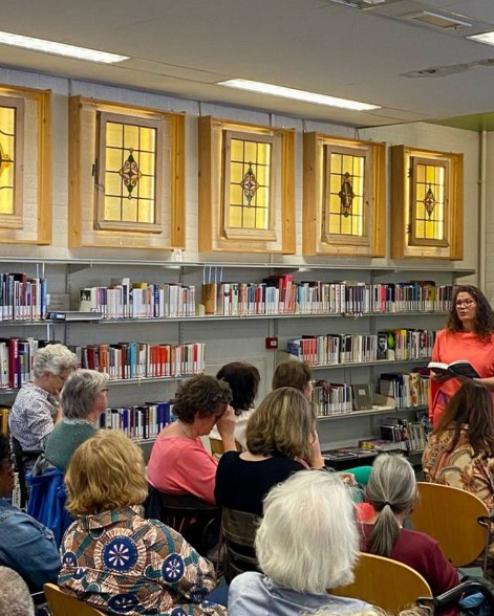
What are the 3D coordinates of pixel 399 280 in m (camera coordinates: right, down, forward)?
(1.60, -0.29, 10.44)

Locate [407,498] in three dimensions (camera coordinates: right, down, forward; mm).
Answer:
(622, 738, 3812)

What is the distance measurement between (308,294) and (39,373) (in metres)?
3.67

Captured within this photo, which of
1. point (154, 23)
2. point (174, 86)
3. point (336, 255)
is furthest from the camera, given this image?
point (336, 255)

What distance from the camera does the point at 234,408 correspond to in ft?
19.2

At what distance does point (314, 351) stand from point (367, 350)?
76 cm

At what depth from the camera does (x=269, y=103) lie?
8499 mm

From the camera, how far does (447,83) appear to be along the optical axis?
7531 mm

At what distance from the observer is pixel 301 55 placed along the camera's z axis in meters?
6.61

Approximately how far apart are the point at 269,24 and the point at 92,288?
256 cm

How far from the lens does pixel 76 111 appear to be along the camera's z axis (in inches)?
291

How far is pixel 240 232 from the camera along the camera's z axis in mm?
8460

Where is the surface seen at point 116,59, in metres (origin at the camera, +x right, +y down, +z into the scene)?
(-0.88, -1.69, 6.80)

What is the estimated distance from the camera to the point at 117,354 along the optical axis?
750 cm

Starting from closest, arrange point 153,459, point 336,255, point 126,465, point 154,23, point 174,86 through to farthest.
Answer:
point 126,465
point 153,459
point 154,23
point 174,86
point 336,255

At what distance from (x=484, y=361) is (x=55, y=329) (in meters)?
3.11

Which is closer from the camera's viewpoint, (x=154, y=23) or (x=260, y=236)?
(x=154, y=23)

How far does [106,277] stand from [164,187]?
0.88m

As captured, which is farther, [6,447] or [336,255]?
[336,255]

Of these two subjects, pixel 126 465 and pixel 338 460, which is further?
pixel 338 460

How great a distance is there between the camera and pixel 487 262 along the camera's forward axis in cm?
1111

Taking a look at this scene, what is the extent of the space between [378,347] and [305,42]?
420 cm

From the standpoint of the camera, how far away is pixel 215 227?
828 cm
